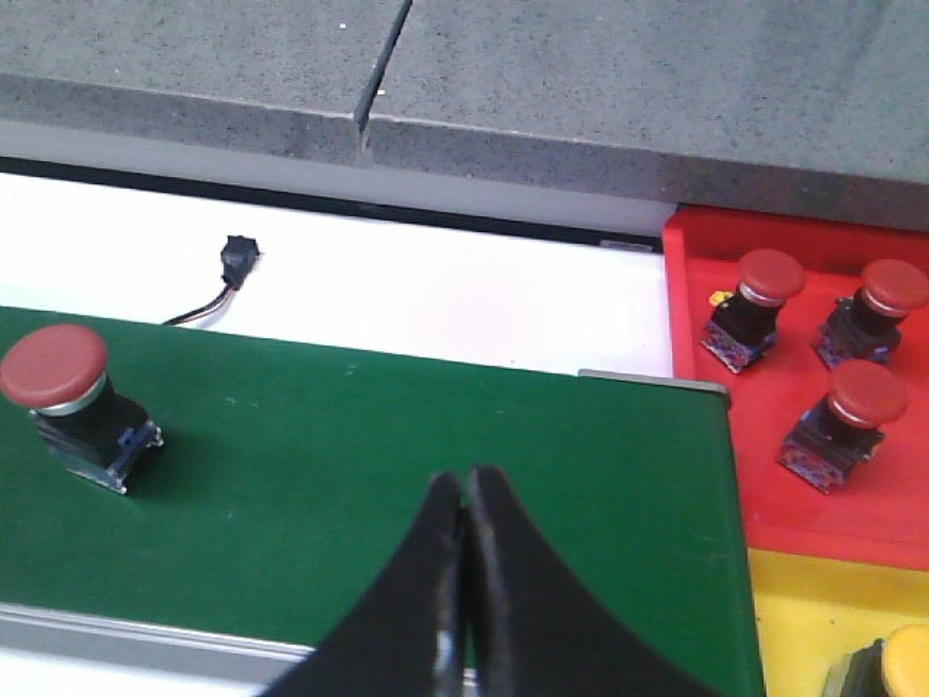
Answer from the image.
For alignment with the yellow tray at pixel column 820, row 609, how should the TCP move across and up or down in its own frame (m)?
Right: 0.178 m, down: 0.189 m
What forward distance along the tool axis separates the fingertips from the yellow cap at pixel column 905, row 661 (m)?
0.120 m
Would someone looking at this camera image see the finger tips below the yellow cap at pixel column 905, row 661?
No
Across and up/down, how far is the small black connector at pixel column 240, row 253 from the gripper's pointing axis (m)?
Left: 0.156 m, down: 0.051 m
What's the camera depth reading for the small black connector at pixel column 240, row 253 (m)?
0.491 m
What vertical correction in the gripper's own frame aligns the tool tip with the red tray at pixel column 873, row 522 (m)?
Down: 0.165 m
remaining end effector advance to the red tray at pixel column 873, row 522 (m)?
0.237 m
